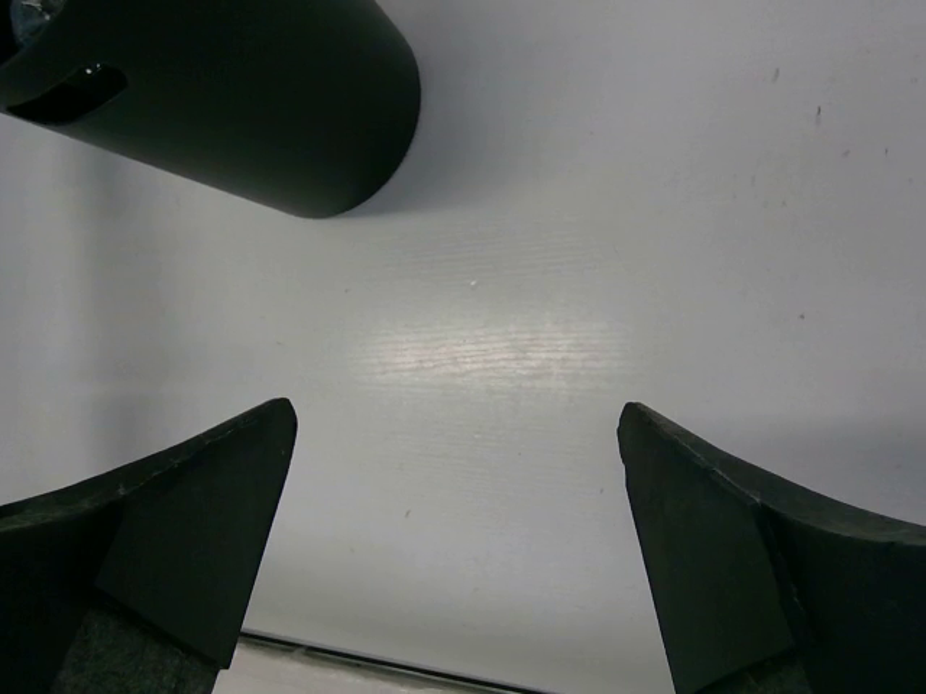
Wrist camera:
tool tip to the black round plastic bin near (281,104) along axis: 8.9 in
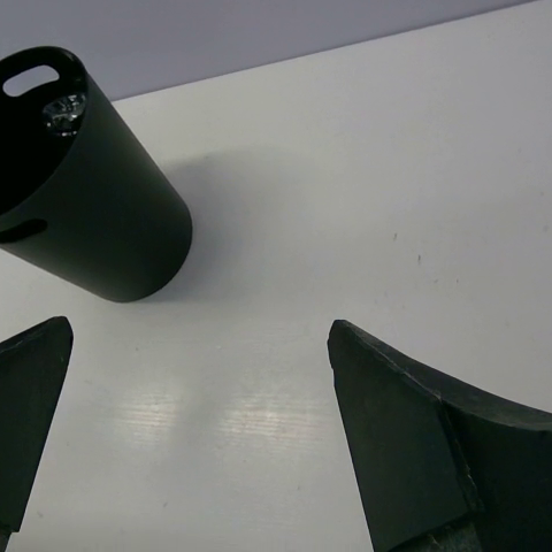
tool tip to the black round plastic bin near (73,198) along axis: 8.5 in
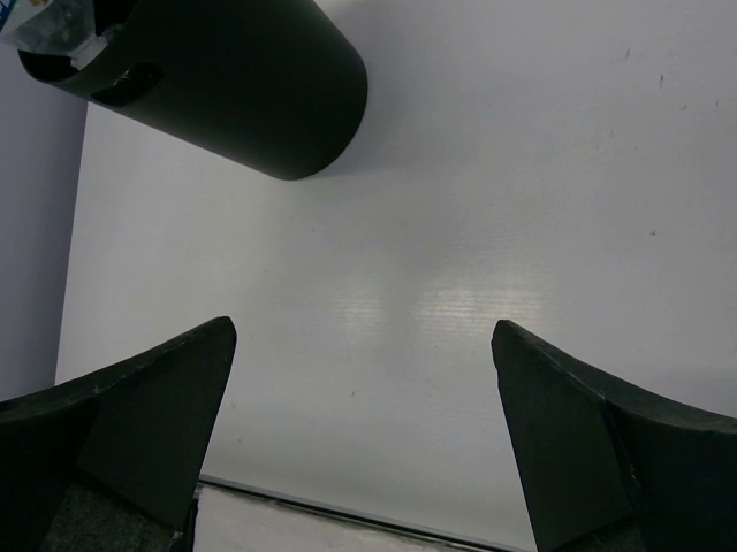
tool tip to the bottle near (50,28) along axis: 9.5 in
